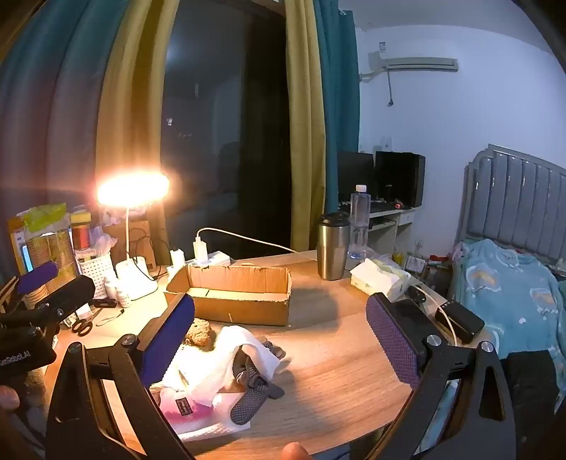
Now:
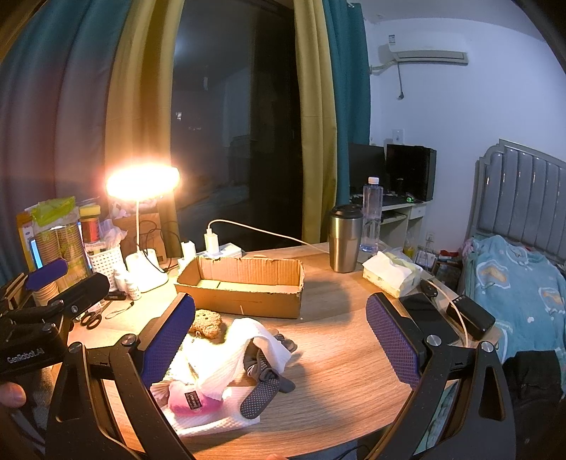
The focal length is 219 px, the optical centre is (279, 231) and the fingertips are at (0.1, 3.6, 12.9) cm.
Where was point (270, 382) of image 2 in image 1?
[259, 389]
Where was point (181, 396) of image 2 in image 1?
[172, 403]
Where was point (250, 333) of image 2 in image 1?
[239, 340]
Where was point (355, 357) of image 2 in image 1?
[343, 363]
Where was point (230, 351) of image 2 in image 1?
[219, 358]
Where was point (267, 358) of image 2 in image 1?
[256, 365]
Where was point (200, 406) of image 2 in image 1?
[191, 413]
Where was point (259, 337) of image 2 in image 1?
[247, 344]
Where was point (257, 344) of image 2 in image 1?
[246, 351]
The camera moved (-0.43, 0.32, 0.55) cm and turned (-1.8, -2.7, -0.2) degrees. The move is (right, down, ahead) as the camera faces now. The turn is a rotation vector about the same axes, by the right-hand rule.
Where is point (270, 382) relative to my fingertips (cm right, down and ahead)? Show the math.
Match in image 1: (259, 389)
Lens distortion: too large to triangulate
Estimated depth: about 24.3 cm
Right of the camera: about -1.2 cm
Down from the camera: about 20.4 cm
Offset = (right, down, depth) - fingertips = (-1.2, 20.4, 24.3) - (0.1, 3.6, 12.9) = (-1.3, 16.8, 11.4) cm
Between the fingers? no
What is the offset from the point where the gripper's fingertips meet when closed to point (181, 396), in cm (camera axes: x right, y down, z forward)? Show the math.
Match in image 1: (172, 403)
Lens distortion: too large to triangulate
Estimated depth: about 19.7 cm
Right of the camera: about -12.5 cm
Down from the camera: about 21.1 cm
Offset = (right, down, depth) - fingertips = (-12.5, 21.1, 19.7) - (0.1, 3.6, 12.9) = (-12.6, 17.5, 6.8) cm
Between the fingers? no
